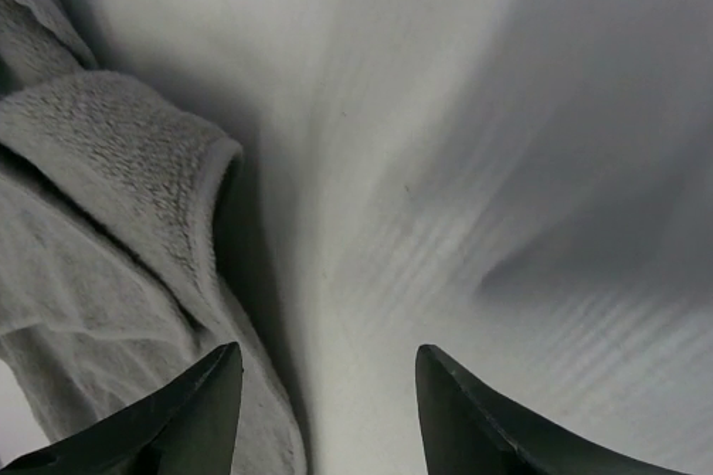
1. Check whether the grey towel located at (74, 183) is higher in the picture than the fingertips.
Yes
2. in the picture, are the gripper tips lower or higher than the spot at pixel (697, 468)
Higher
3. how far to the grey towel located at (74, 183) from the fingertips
Around 0.092 m
